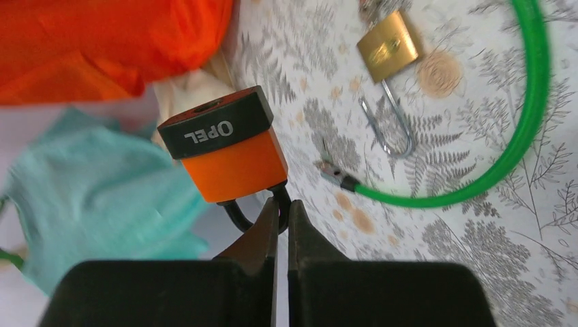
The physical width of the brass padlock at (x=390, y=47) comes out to 0.053 metres.
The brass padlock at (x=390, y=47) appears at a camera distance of 0.258 metres.
